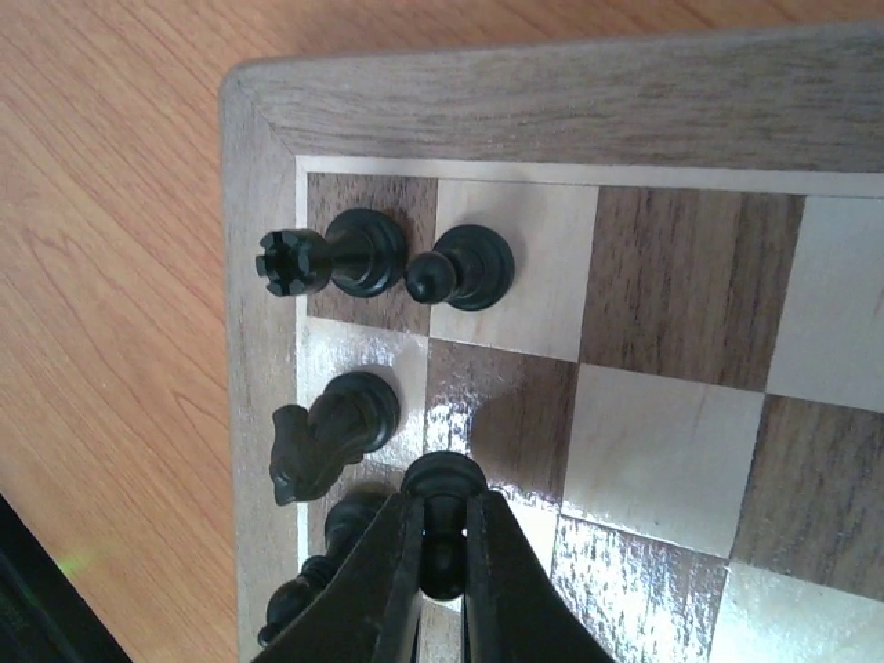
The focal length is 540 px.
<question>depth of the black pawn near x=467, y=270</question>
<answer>0.09 m</answer>
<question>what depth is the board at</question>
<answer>0.09 m</answer>
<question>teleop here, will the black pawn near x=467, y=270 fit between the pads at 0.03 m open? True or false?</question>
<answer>true</answer>
